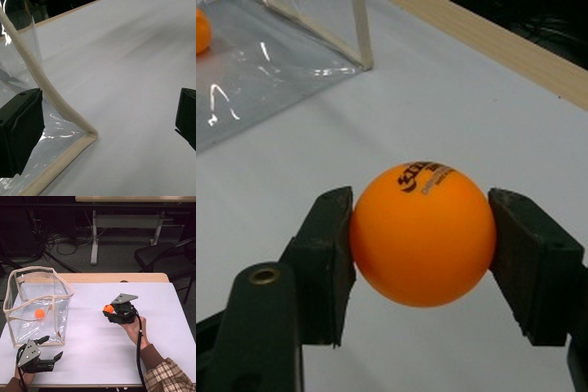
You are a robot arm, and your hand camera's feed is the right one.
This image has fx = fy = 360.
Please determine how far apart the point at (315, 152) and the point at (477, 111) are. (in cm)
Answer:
Roughly 13.5cm.
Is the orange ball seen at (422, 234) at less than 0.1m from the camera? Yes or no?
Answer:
Yes.
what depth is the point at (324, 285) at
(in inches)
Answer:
Roughly 2.8in.
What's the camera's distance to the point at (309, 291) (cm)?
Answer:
Roughly 7.2cm.
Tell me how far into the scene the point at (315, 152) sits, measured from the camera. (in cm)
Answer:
Roughly 25.3cm.
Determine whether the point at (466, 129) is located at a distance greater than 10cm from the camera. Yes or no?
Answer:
Yes.
